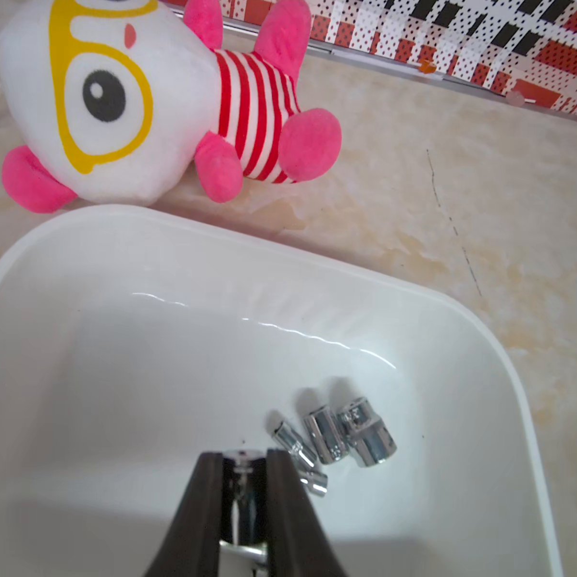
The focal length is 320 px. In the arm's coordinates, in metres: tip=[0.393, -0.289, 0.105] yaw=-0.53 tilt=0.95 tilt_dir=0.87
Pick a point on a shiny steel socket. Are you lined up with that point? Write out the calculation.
Shiny steel socket: pixel (242, 495)
Where the gripper would land if lowered vertically: (241, 468)
Error right in the image ~ -0.004 m
Error up in the image ~ -0.005 m
Image right, in the arm's axes = (cos(yaw), sin(yaw)) = (cos(-0.53), sin(-0.53)) = (0.863, -0.506)
Image up, in the arm's axes = (-sin(yaw), cos(yaw)) = (0.506, 0.863)
Move = error right * image right + error up * image up = -0.004 * (0.863, -0.506) + (-0.005) * (0.506, 0.863) = (-0.006, -0.002) m
Goal = tip + move = (0.393, -0.289) + (-0.006, -0.002) = (0.387, -0.291) m
Distance to move = sqrt((-0.006)**2 + (-0.002)**2) = 0.006 m
Lined up (within 0.02 m)? 0.006 < 0.02, so yes
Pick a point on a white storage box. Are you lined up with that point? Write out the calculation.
White storage box: pixel (125, 214)
Where the gripper would land if lowered vertically: (241, 468)
Error right in the image ~ -0.049 m
Error up in the image ~ 0.098 m
Image right, in the arm's axes = (cos(yaw), sin(yaw)) = (cos(-0.53), sin(-0.53)) = (0.863, -0.506)
Image up, in the arm's axes = (-sin(yaw), cos(yaw)) = (0.506, 0.863)
Move = error right * image right + error up * image up = -0.049 * (0.863, -0.506) + 0.098 * (0.506, 0.863) = (0.007, 0.109) m
Goal = tip + move = (0.393, -0.289) + (0.007, 0.109) = (0.400, -0.180) m
Distance to move = sqrt(0.007**2 + 0.109**2) = 0.109 m
Lined up (within 0.02 m)? 0.109 >= 0.02, so no
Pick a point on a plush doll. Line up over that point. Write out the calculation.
Plush doll: pixel (155, 99)
Where the gripper would land if lowered vertically: (241, 468)
Error right in the image ~ -0.043 m
Error up in the image ~ 0.163 m
Image right, in the arm's axes = (cos(yaw), sin(yaw)) = (cos(-0.53), sin(-0.53)) = (0.863, -0.506)
Image up, in the arm's axes = (-sin(yaw), cos(yaw)) = (0.506, 0.863)
Move = error right * image right + error up * image up = -0.043 * (0.863, -0.506) + 0.163 * (0.506, 0.863) = (0.045, 0.162) m
Goal = tip + move = (0.393, -0.289) + (0.045, 0.162) = (0.438, -0.127) m
Distance to move = sqrt(0.045**2 + 0.162**2) = 0.168 m
Lined up to begin with (within 0.02 m)? 0.168 >= 0.02, so no
